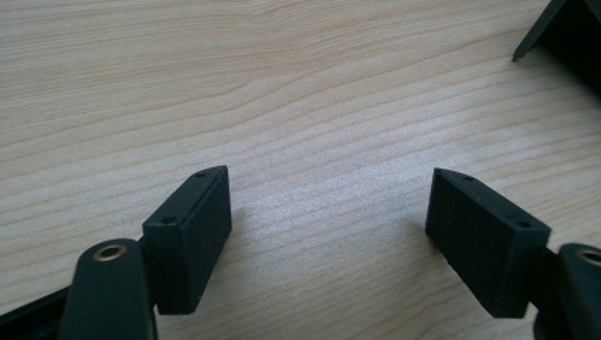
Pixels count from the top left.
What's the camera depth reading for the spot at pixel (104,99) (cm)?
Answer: 13.2 cm from the camera.
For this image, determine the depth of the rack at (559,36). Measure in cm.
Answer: The camera is 15.3 cm from the rack at (559,36).
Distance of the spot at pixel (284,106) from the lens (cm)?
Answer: 13.2 cm.
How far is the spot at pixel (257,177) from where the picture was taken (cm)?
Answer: Maybe 11.5 cm.
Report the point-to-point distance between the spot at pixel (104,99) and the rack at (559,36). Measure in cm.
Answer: Roughly 21.8 cm in a straight line.
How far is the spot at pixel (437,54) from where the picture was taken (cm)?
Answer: 14.9 cm or so.
